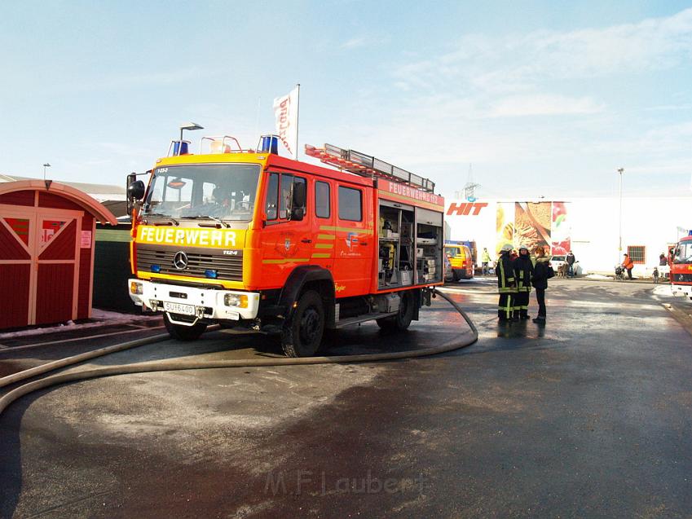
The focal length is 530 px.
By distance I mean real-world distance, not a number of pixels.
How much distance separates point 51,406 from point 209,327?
14.1ft

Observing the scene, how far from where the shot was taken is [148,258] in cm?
722

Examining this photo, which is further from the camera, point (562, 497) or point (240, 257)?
point (240, 257)

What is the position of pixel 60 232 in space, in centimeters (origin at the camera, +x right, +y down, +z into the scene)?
(-548, -52, 1025)

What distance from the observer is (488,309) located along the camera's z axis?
1526 cm

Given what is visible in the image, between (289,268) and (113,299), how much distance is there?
7.03 m

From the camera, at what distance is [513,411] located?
5.39 m

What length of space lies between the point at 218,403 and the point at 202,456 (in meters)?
1.34

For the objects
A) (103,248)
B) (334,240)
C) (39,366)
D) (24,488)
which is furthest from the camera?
(103,248)

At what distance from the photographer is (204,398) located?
5.51 metres

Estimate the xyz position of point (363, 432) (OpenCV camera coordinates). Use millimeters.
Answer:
(157, 1511, 4664)

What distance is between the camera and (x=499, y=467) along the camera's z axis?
3974mm

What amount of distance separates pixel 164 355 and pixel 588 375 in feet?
18.9

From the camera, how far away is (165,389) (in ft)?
18.8

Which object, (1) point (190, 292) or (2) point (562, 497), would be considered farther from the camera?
(1) point (190, 292)

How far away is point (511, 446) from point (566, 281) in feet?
94.5

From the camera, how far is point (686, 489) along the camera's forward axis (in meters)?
3.66

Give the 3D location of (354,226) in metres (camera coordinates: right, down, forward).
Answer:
(0.13, -0.52, 8.44)

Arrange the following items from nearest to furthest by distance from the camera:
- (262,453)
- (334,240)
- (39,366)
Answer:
(262,453) < (39,366) < (334,240)

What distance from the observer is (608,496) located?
3530mm

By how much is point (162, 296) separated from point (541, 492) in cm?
514

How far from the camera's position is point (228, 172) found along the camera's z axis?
687 cm

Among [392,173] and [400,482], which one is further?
[392,173]
